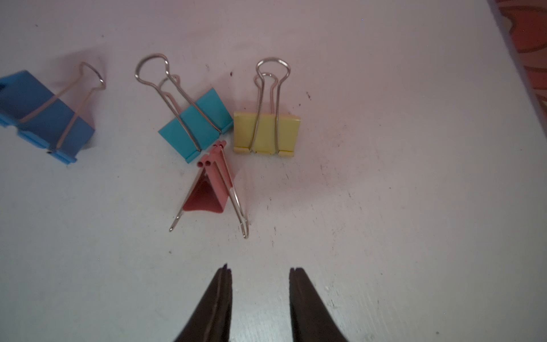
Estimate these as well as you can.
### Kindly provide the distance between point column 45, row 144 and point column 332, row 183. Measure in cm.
21.1 cm

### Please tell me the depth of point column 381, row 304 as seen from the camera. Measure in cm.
16.1 cm

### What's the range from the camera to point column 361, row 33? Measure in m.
0.183 m

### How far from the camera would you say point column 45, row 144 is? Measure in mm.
127 mm

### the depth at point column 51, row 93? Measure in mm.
137 mm

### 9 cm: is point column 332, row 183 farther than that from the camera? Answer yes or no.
Yes

